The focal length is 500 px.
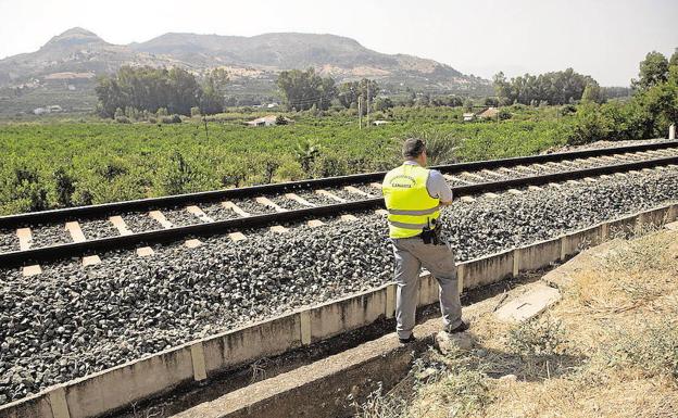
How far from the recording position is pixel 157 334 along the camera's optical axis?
440cm

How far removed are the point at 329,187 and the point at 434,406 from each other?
6.22 metres

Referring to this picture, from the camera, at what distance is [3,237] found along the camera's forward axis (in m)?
6.74

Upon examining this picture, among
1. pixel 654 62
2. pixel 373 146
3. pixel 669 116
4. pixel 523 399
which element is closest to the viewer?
pixel 523 399

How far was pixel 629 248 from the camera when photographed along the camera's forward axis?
19.0ft

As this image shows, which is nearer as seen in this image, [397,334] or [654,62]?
[397,334]

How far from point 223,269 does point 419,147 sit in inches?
97.2

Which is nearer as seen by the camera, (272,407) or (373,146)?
(272,407)

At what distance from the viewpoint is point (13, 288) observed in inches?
193

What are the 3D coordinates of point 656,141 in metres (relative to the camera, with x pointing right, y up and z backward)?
(10.24, 2.17, -16.16)

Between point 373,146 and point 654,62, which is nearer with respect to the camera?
point 373,146

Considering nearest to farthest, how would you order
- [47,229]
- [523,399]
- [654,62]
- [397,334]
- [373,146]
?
[523,399] → [397,334] → [47,229] → [373,146] → [654,62]

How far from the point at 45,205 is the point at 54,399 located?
8.81 m

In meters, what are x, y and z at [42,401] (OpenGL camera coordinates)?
(-2.11, -1.37, -3.57)

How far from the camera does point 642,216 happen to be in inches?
300

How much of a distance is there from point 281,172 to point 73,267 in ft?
27.7

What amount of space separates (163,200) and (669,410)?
6.92 meters

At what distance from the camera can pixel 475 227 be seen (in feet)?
22.8

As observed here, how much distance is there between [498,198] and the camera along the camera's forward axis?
28.3 feet

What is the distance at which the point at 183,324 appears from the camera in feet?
15.1

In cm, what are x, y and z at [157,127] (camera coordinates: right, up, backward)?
(-2351, 1053, -6475)

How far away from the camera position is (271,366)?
14.9 ft

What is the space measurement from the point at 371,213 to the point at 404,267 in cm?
331
